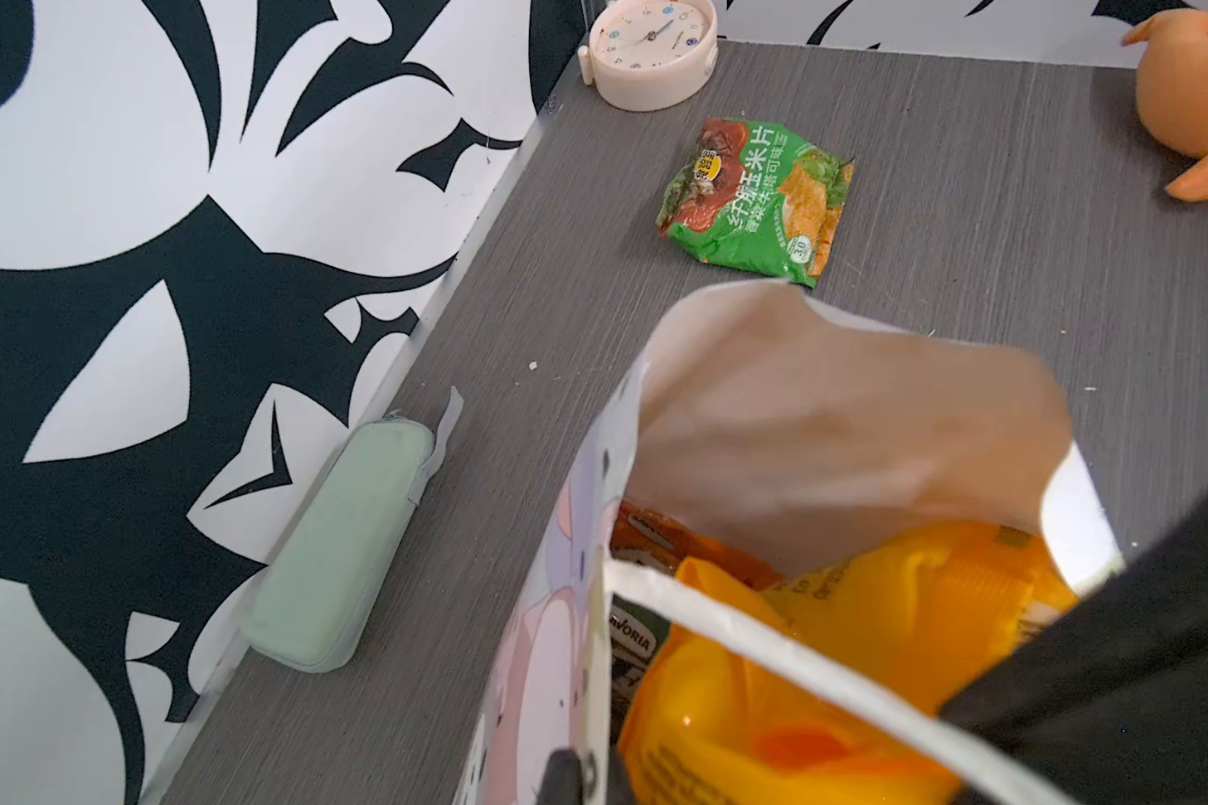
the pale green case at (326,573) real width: 0.071 meters
